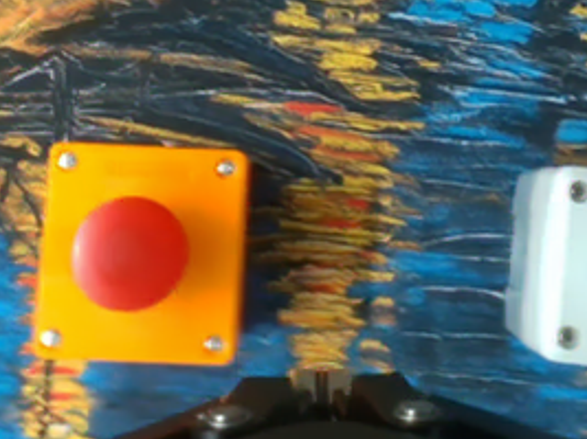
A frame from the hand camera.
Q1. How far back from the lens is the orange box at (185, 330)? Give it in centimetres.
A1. 36.0

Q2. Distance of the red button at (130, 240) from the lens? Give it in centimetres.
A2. 34.1

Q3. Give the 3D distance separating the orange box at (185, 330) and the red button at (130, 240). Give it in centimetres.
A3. 4.3

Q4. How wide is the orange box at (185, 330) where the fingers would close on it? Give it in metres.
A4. 0.073

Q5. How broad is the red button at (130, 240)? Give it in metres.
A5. 0.039

